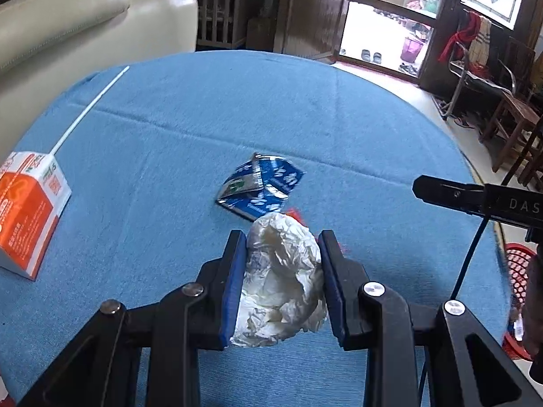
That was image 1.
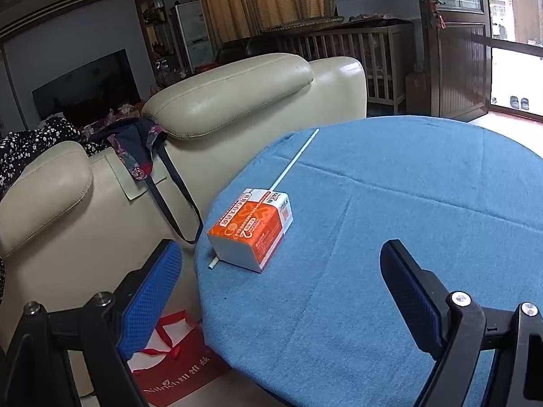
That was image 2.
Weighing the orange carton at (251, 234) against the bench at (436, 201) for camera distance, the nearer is the orange carton.
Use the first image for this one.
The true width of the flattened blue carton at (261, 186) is 7.0 centimeters.
